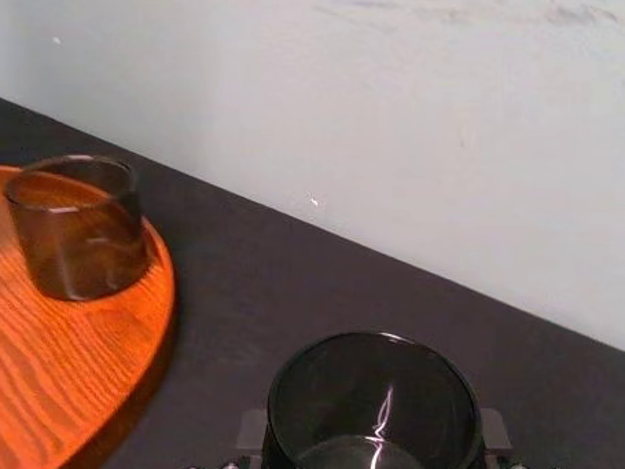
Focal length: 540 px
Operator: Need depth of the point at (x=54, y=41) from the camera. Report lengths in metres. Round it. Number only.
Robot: 0.53
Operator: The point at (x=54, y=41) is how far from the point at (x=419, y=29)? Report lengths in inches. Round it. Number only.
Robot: 15
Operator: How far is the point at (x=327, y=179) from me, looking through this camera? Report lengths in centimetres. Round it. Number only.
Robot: 39
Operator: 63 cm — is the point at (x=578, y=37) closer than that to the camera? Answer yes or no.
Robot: Yes.
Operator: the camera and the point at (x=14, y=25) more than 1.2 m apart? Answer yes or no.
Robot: No.
